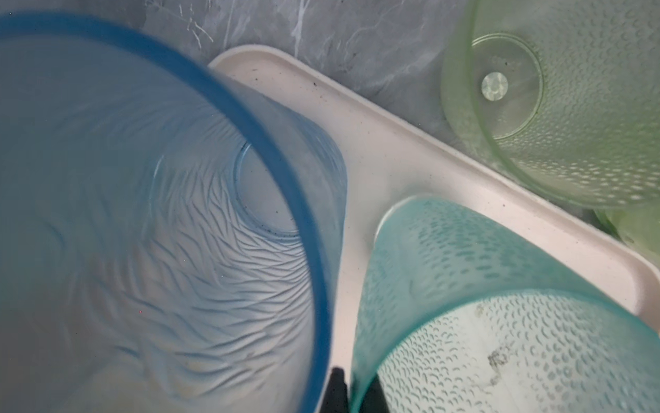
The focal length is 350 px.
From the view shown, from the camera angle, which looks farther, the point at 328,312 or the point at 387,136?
the point at 387,136

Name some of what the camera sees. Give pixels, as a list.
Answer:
- blue glass [84,235]

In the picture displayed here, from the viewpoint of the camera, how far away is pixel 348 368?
21.0cm

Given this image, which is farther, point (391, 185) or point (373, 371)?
point (391, 185)

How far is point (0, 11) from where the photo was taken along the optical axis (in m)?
0.20

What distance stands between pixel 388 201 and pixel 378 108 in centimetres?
4.7

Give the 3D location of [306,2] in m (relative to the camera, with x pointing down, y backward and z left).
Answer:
(-0.099, -0.178, 0.012)

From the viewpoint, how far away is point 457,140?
0.18 m

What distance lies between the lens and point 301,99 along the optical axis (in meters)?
0.18

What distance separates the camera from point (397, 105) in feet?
0.59

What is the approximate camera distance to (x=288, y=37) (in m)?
0.18

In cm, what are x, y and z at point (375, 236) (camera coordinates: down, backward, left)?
(1.5, -19.3, -2.6)

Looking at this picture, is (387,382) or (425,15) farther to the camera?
(425,15)

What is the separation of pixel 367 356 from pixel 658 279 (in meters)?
0.18

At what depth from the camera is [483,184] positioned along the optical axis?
18.0 cm

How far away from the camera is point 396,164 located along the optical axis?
0.18 metres

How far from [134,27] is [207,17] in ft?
0.14
